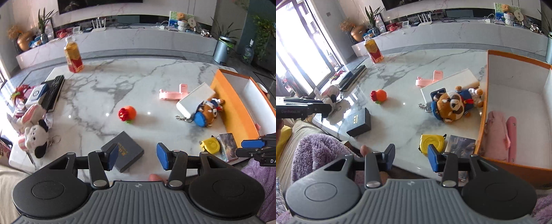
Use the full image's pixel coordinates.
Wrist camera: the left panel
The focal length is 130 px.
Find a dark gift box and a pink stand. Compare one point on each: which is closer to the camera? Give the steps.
Dark gift box: pixel (127, 153), depth ≈ 28.4 cm
Pink stand: pixel (170, 95), depth ≈ 41.1 cm
Compare the depths: 28.4 < 41.1
Closer to the camera: dark gift box
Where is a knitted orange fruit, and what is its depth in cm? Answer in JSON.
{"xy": [127, 113], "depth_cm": 34.4}
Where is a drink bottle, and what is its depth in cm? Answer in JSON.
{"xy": [73, 57], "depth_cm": 48.7}
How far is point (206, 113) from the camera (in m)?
0.334
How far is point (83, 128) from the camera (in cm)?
35.6
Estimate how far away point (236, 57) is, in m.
1.822
